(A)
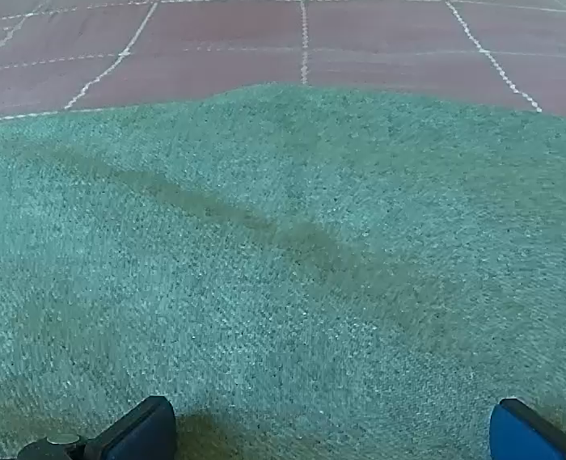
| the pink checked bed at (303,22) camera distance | 55 cm |
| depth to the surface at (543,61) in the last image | 47 cm |
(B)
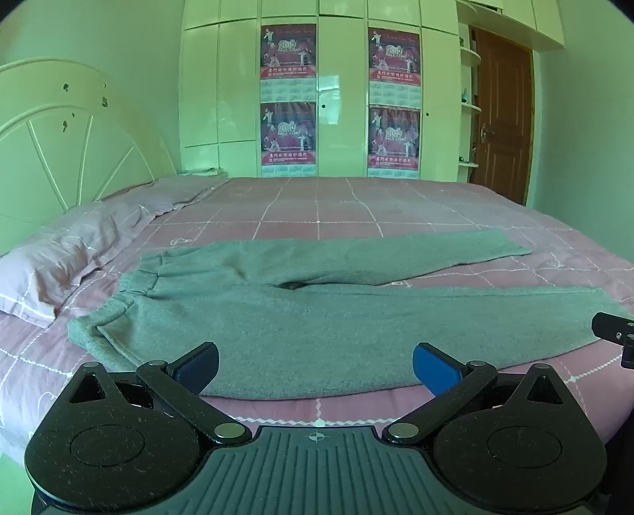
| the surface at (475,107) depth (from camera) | 191 cm |
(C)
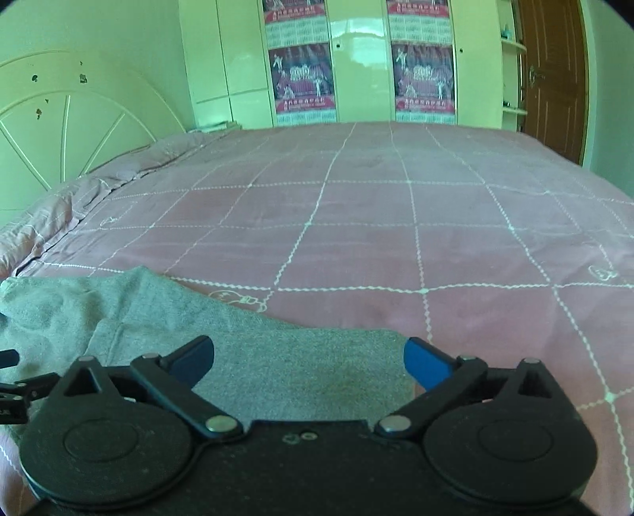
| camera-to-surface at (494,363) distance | 18 cm |
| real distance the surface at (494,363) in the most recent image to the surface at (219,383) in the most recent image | 21 cm |
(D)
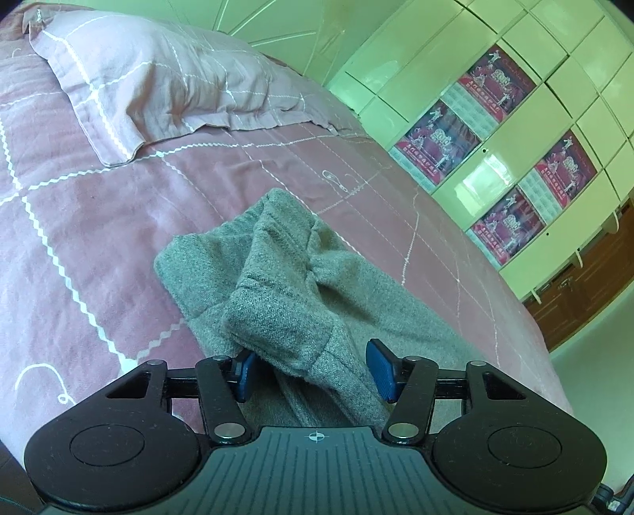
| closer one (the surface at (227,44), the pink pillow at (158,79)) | the pink pillow at (158,79) |
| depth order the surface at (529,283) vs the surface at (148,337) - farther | the surface at (529,283) |
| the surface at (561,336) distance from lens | 230 cm |
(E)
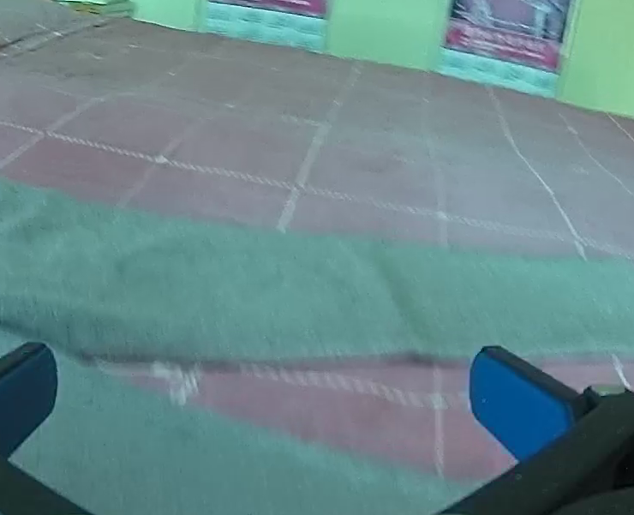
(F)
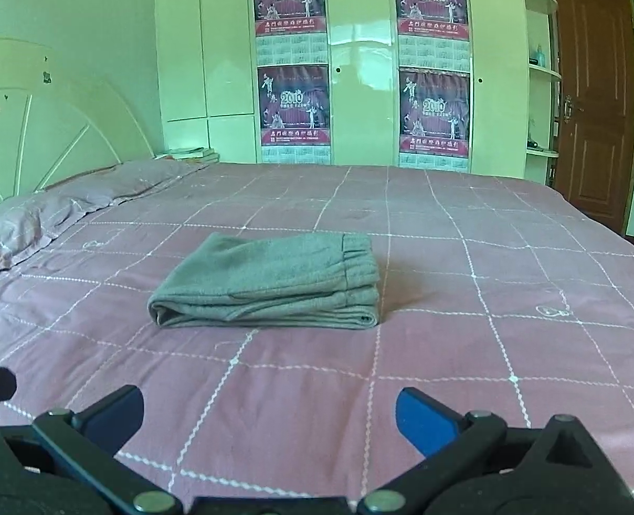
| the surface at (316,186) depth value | 121 cm |
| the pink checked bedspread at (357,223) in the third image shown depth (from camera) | 41 cm |
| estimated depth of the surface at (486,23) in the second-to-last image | 186 cm |
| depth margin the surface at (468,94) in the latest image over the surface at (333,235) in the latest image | 125 cm |
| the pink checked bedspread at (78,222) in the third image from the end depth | 15 cm |
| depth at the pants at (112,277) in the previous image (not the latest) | 47 cm |
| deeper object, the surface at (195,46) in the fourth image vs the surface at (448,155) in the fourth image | the surface at (448,155) in the fourth image |
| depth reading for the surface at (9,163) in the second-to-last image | 62 cm |
